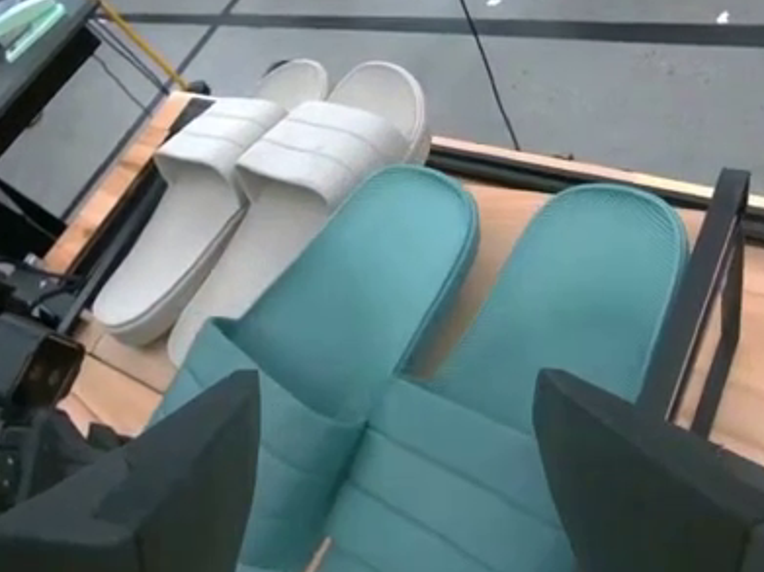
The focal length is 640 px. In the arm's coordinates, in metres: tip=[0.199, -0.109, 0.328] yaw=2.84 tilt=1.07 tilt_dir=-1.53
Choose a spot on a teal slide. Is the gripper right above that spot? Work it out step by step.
Teal slide: pixel (450, 557)
Going straight down, the gripper lands at: (624, 565)
Offset right in the picture ≈ -0.056 m
Offset up in the picture ≈ 0.004 m
Picture right, in the arm's axes = (cos(yaw), sin(yaw)) = (cos(2.84), sin(2.84)) = (-0.955, 0.297)
Picture up, in the arm's axes = (-sin(yaw), cos(yaw)) = (-0.297, -0.955)
Move = offset right · picture right + offset up · picture up = -0.056 · (-0.955, 0.297) + 0.004 · (-0.297, -0.955) = (0.052, -0.020) m
Goal = tip + move = (0.199, -0.109) + (0.052, -0.020) = (0.251, -0.129) m
Length of the move = √(0.052² + (-0.020)²) = 0.056 m
Lined up (within 0.02 m)? 0.056 ≥ 0.02, so no
